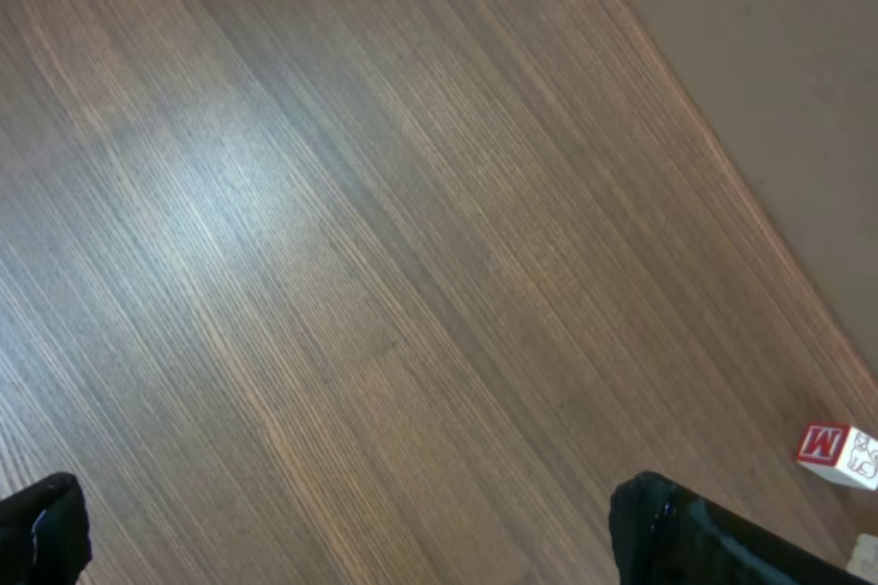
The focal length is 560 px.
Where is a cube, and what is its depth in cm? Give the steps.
Position in the image: (841, 452)
Endpoints: (830, 480), (855, 430)
Apparent size = √((855 - 830)² + (480 - 430)²) = 56 px
True size ≈ 3.7 cm
Distance from the camera = focal length · true size / apparent size = 560 · 3.7 / 56 = 37.0 cm
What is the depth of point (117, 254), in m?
0.34
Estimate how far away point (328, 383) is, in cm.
34.7
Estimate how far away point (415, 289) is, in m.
0.36
